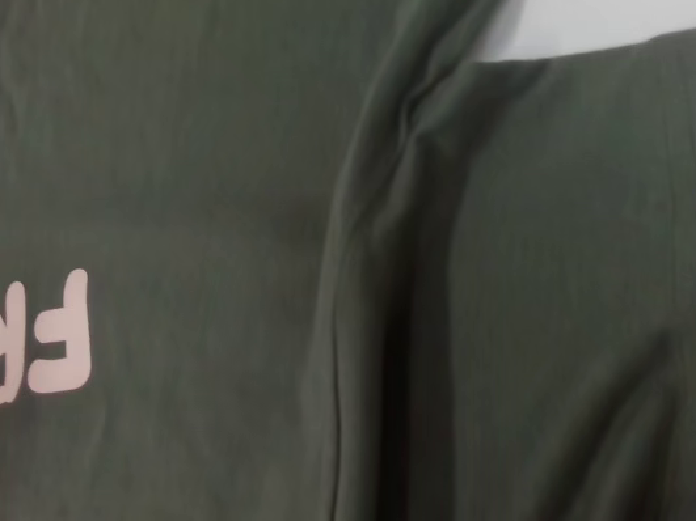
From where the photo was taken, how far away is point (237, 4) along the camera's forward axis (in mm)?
308

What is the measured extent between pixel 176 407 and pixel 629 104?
0.18 meters

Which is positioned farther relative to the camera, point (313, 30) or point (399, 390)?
point (313, 30)

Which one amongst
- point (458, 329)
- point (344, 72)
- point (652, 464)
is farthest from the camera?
point (344, 72)

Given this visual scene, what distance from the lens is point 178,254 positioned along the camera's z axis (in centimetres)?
29.3

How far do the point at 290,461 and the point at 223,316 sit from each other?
0.06 meters

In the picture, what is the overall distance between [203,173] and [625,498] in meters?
0.18

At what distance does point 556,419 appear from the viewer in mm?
211

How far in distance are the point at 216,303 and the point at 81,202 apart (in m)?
0.09

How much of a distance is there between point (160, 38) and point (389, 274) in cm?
15.9

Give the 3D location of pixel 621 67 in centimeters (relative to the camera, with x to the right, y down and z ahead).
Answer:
(7.6, -5.4, 22.1)

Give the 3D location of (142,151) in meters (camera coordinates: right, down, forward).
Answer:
(-0.081, -0.043, 0.317)

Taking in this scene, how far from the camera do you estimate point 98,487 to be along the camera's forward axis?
29.0 centimetres

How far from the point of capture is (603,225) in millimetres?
215

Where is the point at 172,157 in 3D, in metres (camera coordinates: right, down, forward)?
(-0.068, -0.040, 0.308)

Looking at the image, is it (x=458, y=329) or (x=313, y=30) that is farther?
(x=313, y=30)

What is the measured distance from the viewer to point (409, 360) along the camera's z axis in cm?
23.5

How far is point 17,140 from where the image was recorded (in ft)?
1.19

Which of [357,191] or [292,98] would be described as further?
[292,98]

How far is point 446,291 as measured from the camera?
23.4cm

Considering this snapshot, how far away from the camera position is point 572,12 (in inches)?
9.26

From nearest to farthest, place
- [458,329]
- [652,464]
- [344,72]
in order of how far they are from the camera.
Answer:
[652,464] < [458,329] < [344,72]

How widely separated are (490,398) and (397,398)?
29 mm
